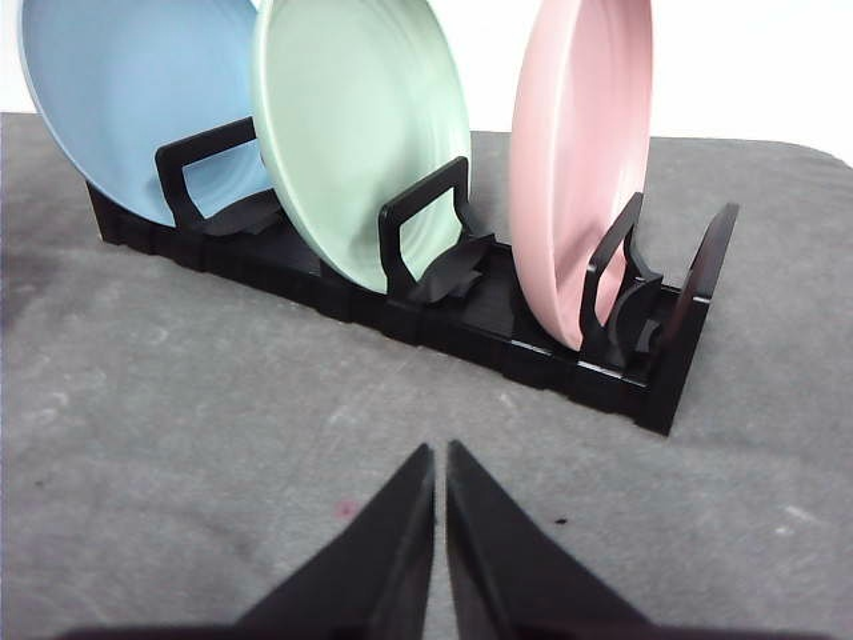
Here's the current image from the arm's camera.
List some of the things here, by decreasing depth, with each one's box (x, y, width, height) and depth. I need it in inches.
1. blue plate: [20, 0, 251, 225]; 15.5 in
2. black dish rack: [89, 119, 649, 316]; 14.8 in
3. light green plate: [253, 0, 217, 292]; 14.4 in
4. pink plate: [510, 0, 143, 349]; 13.7 in

